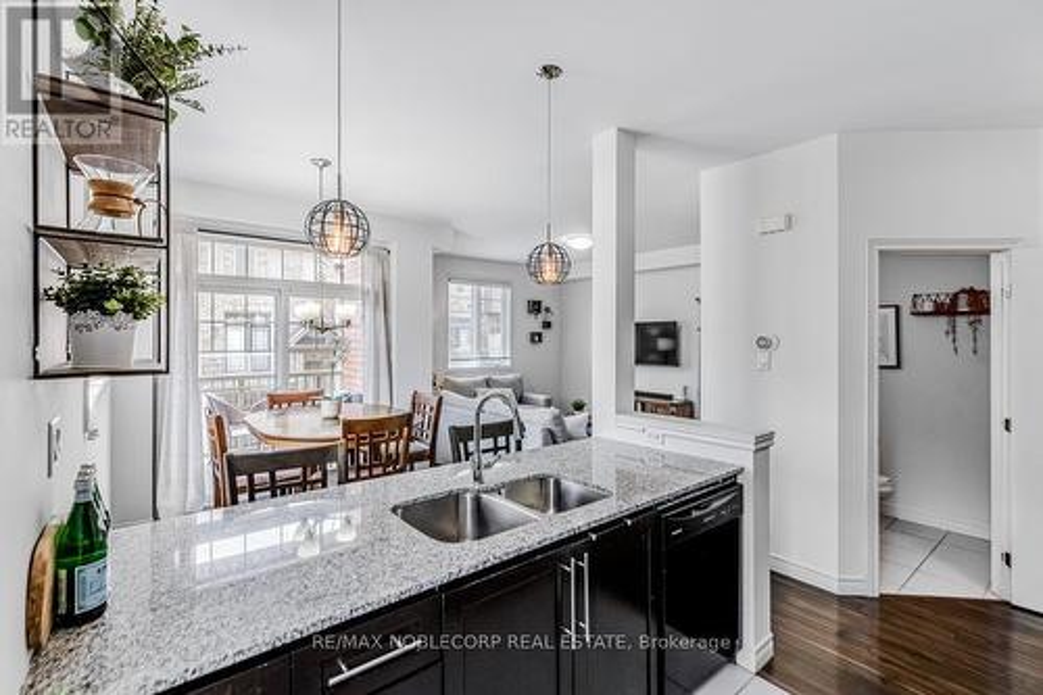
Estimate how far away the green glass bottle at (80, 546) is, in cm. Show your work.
Edges: (84, 465), (80, 625)
Actual size ≈ 31.9 cm
Size in pixels = sqrt((84 - 80)^2 + (625 - 465)^2) = 160 px
Focal length ≈ 520 px
Distance from the camera = focal length * actual size / size in pixels = 520 * 31.9 / 160 = 103.7 cm
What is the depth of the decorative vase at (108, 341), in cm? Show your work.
Edges: (68, 340), (135, 340)
Actual size ≈ 13.4 cm
Size in pixels = 135 - 68 = 67 px
Distance from the camera = focal length * actual size / size in pixels = 520 * 13.4 / 67 = 104.0 cm
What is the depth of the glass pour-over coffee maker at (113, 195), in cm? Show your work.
Edges: (80, 174), (154, 174)
Actual size ≈ 15.3 cm
Size in pixels = 154 - 80 = 74 px
Distance from the camera = focal length * actual size / size in pixels = 520 * 15.3 / 74 = 107.5 cm
